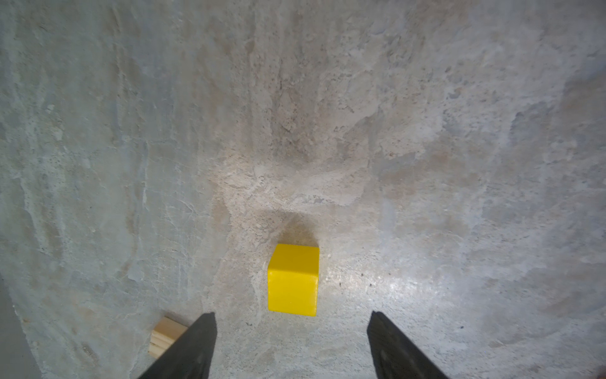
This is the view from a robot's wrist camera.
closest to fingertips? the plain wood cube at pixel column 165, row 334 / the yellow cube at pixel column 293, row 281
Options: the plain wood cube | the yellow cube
the yellow cube
